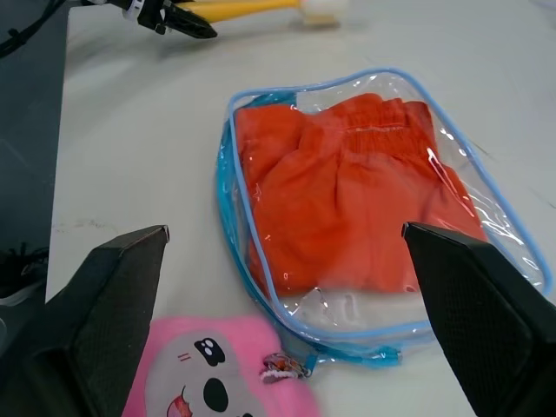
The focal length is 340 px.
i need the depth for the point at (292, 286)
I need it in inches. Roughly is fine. around 9 in
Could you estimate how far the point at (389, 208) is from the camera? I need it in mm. around 252 mm
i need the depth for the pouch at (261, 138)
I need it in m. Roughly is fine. around 0.29 m
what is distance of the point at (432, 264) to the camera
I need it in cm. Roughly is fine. around 9 cm
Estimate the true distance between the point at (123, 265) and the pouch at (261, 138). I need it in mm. around 228 mm
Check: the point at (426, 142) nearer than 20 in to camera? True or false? true
